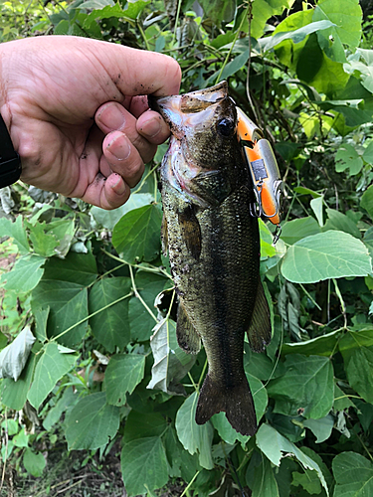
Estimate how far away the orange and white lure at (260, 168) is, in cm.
22.3
